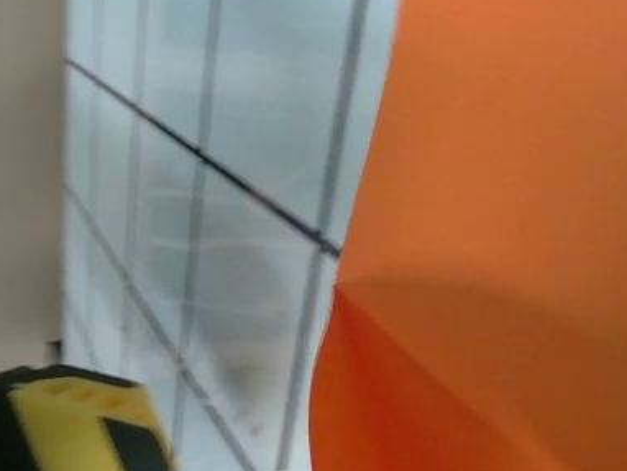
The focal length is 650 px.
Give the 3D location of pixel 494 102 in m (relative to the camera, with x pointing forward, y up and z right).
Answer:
(0.127, 0.025, 0.035)

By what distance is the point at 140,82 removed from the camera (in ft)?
1.139

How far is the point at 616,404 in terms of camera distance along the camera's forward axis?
10.3 cm

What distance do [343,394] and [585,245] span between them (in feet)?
0.260

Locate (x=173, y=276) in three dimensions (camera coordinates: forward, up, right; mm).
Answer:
(310, -20, -67)

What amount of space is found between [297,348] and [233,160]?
7.9 cm

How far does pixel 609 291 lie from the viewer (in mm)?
104

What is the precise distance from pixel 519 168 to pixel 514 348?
0.034 metres

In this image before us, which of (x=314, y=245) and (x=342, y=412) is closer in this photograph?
(x=342, y=412)

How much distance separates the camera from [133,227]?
369mm

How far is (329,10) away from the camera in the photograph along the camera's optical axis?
0.604 ft

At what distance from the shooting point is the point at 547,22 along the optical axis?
0.382ft

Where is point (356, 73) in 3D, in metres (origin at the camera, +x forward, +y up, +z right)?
(0.173, 0.042, 0.011)

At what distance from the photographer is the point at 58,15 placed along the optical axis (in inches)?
23.46

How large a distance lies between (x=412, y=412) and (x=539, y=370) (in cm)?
4.0

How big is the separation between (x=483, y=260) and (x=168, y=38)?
223mm

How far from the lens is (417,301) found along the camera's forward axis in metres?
0.146

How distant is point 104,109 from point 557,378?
0.370m

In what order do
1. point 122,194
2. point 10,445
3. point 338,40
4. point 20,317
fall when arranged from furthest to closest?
point 20,317 > point 122,194 > point 10,445 > point 338,40

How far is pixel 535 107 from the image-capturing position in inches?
4.65

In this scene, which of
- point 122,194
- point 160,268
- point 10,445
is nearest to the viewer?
point 10,445

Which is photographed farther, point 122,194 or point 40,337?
point 40,337

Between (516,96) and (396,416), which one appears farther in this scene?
(396,416)
